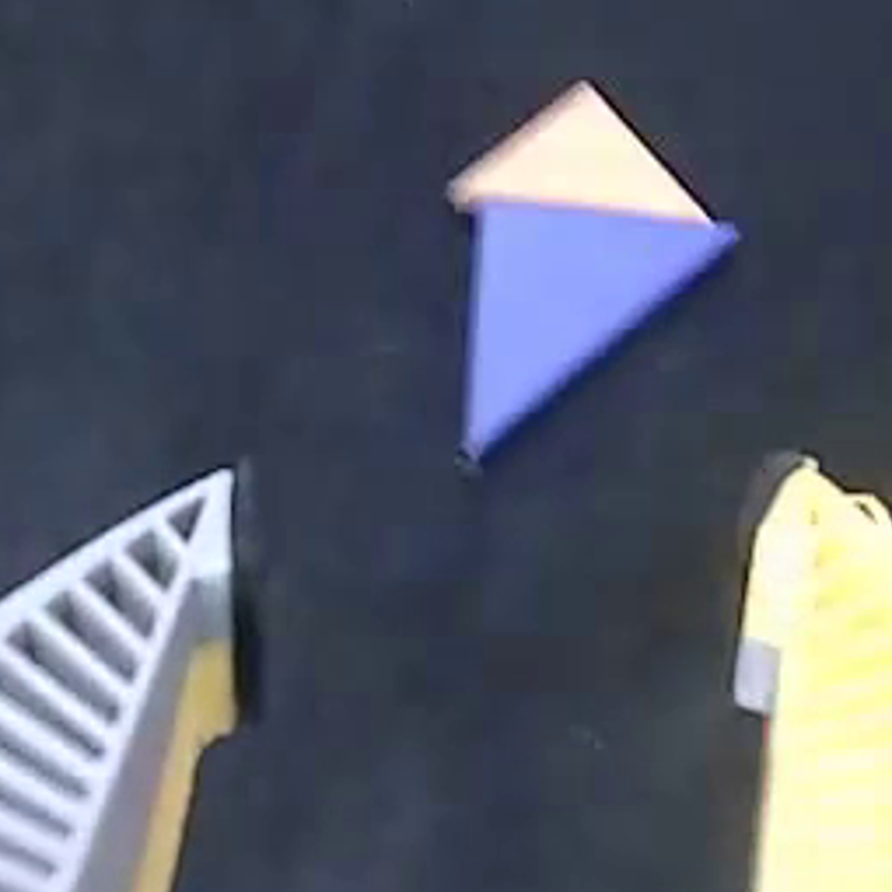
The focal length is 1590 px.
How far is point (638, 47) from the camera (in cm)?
31.7
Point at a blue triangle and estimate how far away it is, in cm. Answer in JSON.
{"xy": [568, 302], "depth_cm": 29.3}
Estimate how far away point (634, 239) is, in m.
0.297
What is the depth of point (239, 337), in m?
0.295
